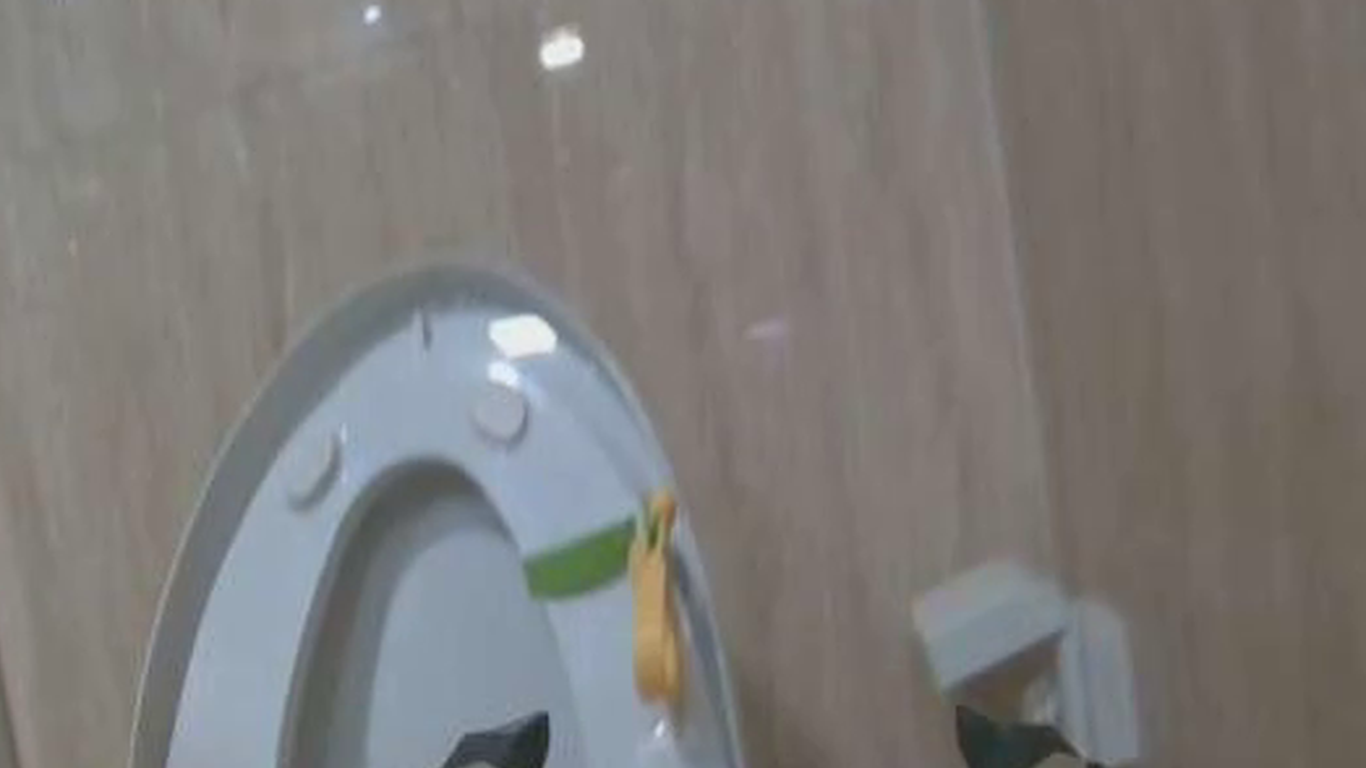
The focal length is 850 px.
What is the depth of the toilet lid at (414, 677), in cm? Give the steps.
Physical size ≈ 36.8 cm
Edges: (144, 677), (724, 677)
Size in pixels = 724 - 144 = 580 px
Depth = focal length * physical size / size in pixels = 850 * 36.8 / 580 = 53.9 cm
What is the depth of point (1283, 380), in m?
0.494
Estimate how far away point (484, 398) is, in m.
0.552
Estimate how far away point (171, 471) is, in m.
0.848
